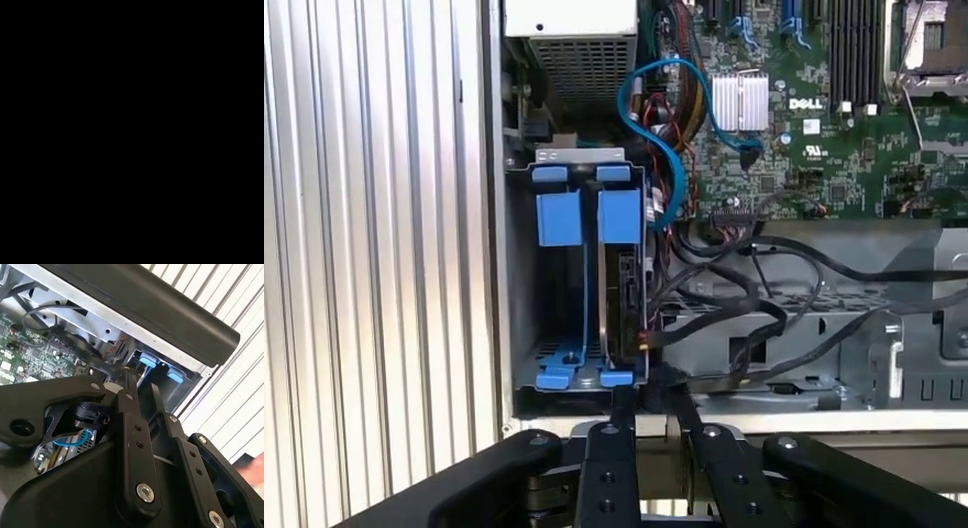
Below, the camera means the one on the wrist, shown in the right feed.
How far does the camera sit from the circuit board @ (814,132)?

~13.7 in

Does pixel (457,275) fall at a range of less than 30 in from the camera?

yes

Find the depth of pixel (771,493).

~3.3 in

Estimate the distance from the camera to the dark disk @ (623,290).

~8.9 in

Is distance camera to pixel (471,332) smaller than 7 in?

no

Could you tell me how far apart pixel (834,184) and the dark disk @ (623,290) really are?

~9.1 in

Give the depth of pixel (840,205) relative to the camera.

~14.0 in

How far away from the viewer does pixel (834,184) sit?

~13.9 in

